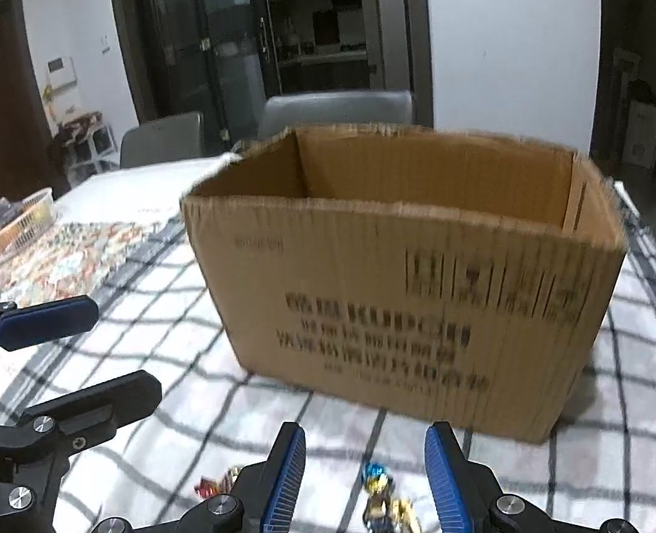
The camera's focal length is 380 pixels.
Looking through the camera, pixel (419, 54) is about 120.3 cm away.
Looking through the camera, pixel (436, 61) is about 119.3 cm away.
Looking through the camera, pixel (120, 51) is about 162.8 cm away.
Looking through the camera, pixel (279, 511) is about 7.5 cm away.
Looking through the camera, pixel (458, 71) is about 117.8 cm away.
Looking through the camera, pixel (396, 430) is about 23.3 cm away.
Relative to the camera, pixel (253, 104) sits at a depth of 171.7 cm.
